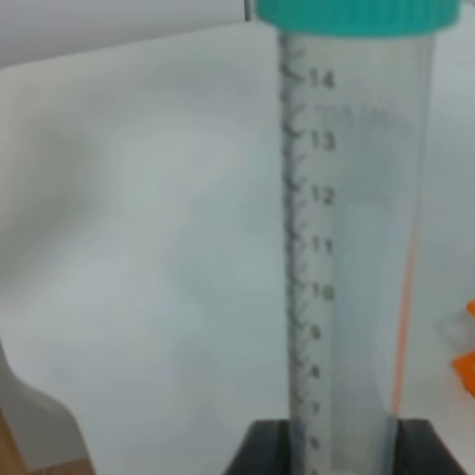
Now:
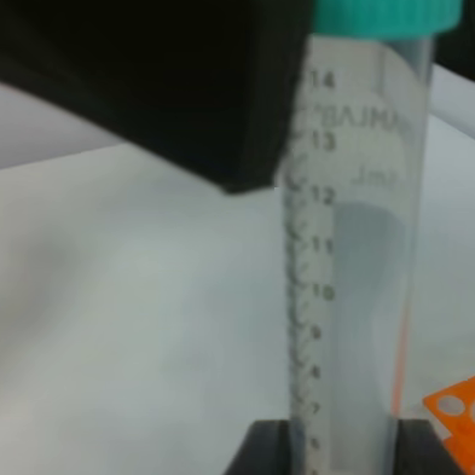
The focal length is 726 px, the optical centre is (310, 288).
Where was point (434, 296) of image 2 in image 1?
out of view
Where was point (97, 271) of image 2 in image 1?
[133, 167]
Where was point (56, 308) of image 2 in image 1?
[93, 203]
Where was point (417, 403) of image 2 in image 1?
[458, 309]
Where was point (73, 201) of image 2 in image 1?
[108, 94]
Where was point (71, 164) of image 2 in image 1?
[106, 57]
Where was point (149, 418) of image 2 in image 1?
[187, 315]
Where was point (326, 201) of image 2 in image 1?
moved
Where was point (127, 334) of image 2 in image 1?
[164, 231]
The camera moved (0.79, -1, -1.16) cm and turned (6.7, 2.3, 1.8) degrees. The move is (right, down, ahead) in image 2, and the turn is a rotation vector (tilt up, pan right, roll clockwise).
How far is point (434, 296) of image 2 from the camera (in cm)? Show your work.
In image 1: out of view, so can't triangulate
Depth ≈ 60.0 cm
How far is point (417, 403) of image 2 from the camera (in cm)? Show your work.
In image 1: (458, 309)
Lens distortion: small
Corrected for the turn = (458, 309) rotated by (-6.7, -2.3, -1.8) degrees = (431, 390)
Disparity in x = 431 - 417 = 14 px
Pixels from centre = 431 - 310 = 121 px
Depth = (focal length × move right - pixels from centre × move ahead) / disparity = (726 × 0.79 - 121 × (-1.16)) / 14 = (573.54 - (-140.36)) / 14 = 713.9 / 14 = 51.0 cm
